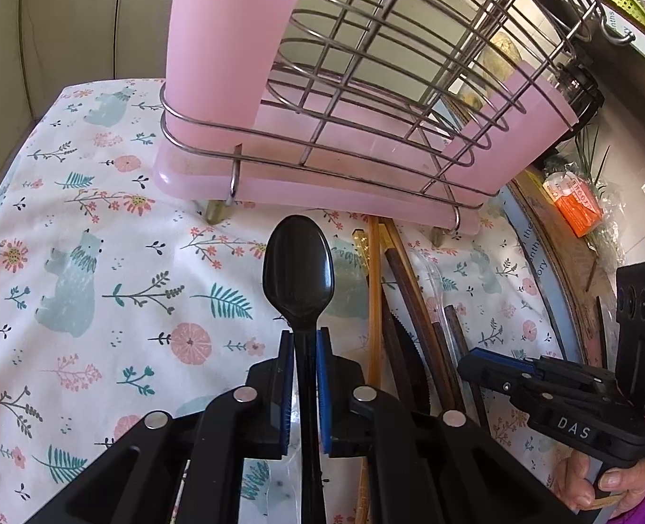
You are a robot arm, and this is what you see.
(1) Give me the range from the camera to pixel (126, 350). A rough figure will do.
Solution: 112 mm
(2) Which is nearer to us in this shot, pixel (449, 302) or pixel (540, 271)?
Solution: pixel (449, 302)
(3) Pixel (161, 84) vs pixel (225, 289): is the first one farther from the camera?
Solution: yes
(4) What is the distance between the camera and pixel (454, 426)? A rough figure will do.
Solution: 65 mm
